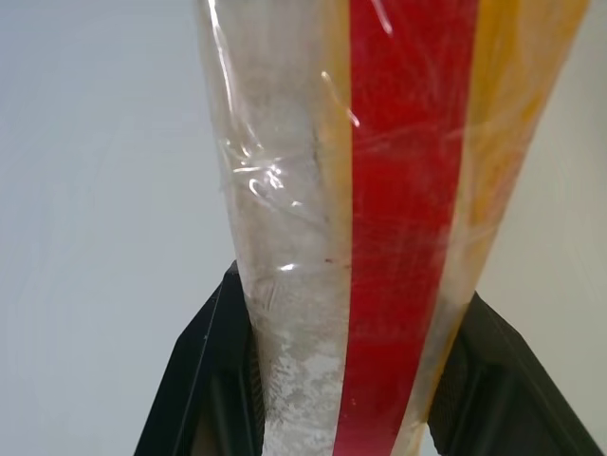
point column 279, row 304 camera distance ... 7 cm.
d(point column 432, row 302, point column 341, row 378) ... 2 cm.
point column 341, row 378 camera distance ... 7 cm.
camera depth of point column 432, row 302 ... 6 cm.
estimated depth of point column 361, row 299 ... 6 cm.
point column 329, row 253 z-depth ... 6 cm.
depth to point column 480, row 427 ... 7 cm.
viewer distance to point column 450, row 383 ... 7 cm.
